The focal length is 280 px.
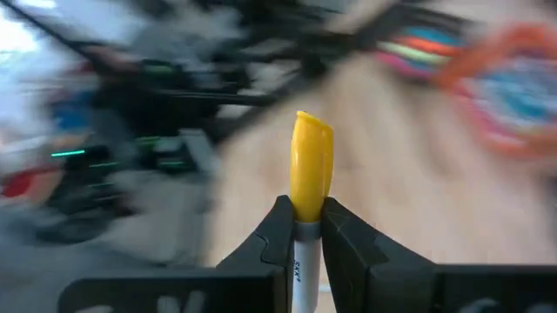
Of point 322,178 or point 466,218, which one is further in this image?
point 466,218

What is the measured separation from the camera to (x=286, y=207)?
0.095 metres

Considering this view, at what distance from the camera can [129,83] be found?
66.6 centimetres

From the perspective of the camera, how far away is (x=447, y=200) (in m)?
0.356

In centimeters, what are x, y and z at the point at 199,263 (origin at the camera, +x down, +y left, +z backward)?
(24.3, 18.3, -64.9)

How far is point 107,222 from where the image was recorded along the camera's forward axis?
79.6 centimetres

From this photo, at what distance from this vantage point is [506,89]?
1.157 ft

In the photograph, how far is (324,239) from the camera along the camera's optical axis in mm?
96

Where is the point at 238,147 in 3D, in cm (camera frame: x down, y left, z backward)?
(-2.9, 11.4, -79.8)

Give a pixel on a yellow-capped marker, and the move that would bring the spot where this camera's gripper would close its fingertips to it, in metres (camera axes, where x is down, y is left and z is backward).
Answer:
(311, 165), offset (-0.016, 0.000, 0.014)

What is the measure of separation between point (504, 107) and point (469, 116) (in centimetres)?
4.5

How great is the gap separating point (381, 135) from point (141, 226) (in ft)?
2.250

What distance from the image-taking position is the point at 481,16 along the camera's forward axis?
45.6cm

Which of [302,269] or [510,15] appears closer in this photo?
[302,269]

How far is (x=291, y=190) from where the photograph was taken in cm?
10.0

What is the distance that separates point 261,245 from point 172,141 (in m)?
0.842

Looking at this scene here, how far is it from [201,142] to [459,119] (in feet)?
2.039

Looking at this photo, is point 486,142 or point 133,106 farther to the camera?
point 133,106
